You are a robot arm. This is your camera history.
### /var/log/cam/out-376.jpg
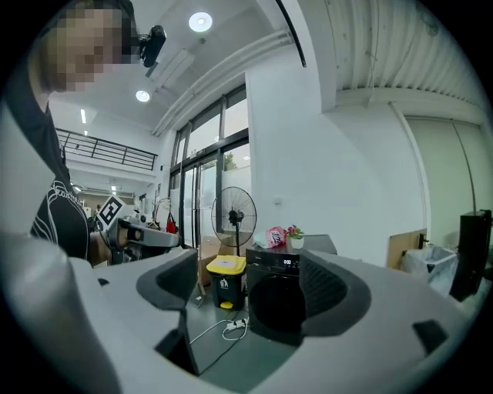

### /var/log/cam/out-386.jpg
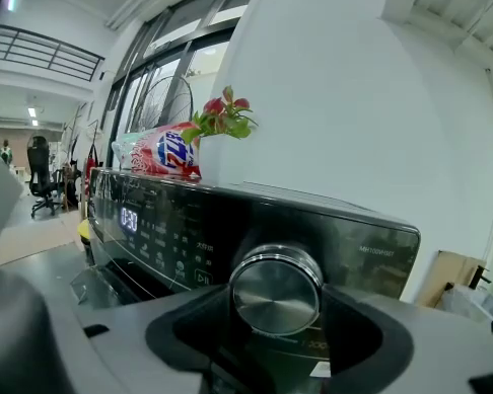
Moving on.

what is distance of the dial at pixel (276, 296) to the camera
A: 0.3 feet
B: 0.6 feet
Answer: A
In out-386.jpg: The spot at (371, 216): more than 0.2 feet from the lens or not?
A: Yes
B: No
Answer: A
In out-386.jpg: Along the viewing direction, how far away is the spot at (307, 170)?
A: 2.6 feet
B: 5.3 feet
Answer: A
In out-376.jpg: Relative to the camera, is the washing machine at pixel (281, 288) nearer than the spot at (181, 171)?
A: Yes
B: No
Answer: A
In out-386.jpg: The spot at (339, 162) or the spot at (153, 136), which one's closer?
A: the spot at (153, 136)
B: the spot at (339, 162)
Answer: A
